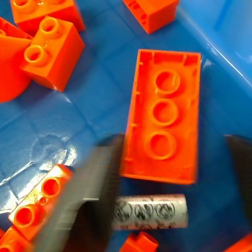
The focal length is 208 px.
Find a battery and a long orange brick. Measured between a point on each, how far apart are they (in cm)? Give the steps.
Battery: at (149, 211), depth ≈ 8.9 cm
Long orange brick: at (163, 138), depth ≈ 9.5 cm
Difference across the image ≈ 3.2 cm
Depth difference = 9.5 − 8.9 = 0.6 cm
Straight-line distance = √(difference across the image² + depth difference²) = √(3.2² + 0.6²) = 3.3 cm
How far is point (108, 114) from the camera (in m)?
0.118
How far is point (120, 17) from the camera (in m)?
0.134
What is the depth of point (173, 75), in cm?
10.3
